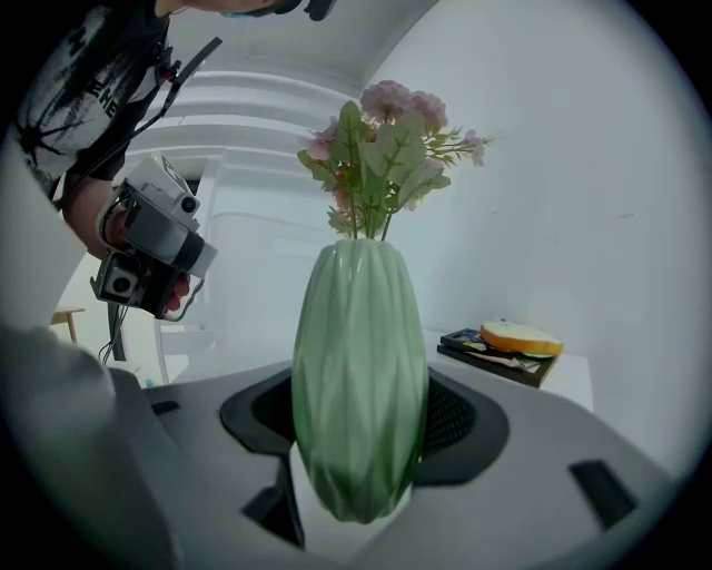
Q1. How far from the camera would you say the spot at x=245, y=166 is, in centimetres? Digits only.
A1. 91.4

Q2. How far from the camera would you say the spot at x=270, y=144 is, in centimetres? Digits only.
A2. 97.6

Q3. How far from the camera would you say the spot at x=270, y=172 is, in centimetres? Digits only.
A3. 100.2

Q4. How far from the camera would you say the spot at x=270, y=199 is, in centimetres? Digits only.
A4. 100.7

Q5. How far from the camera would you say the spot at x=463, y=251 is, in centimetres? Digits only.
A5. 41.3

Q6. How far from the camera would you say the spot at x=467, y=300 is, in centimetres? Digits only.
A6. 40.1

